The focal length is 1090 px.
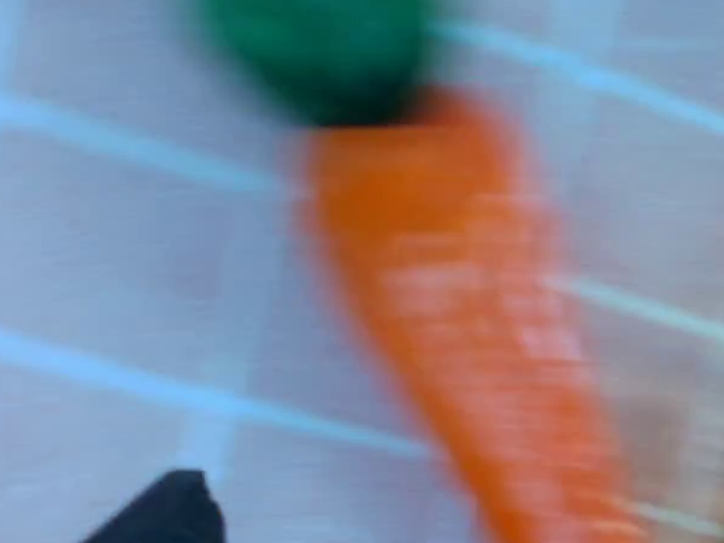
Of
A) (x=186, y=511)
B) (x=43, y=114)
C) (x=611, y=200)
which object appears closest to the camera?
(x=186, y=511)

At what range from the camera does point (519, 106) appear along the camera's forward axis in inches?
8.22

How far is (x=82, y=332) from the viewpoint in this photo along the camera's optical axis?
0.20 m

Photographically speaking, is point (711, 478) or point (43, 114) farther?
point (711, 478)

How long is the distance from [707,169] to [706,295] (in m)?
0.03

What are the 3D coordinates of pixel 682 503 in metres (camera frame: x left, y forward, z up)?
(-0.068, 0.225, -0.050)

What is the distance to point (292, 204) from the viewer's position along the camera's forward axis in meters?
0.20

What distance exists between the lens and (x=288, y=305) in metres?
0.20

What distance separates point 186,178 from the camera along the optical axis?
19.7cm

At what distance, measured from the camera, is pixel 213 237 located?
0.20m

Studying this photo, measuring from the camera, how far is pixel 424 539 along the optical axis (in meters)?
0.21

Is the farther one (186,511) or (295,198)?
(295,198)

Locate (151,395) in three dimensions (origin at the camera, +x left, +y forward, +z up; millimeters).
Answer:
(37, 200, -22)

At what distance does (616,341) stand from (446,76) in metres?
0.06

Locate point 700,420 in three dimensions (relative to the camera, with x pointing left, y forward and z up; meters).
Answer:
(-0.071, 0.223, -0.032)

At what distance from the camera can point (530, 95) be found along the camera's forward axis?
0.21 m

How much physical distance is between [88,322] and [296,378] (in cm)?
3.8

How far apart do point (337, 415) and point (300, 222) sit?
37mm

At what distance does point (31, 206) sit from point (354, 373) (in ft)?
0.21

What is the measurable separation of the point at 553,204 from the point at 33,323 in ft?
0.32

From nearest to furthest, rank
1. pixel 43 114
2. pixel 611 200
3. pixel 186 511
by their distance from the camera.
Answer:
pixel 186 511
pixel 43 114
pixel 611 200

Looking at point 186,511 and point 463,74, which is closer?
point 186,511

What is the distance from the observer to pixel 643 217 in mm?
216
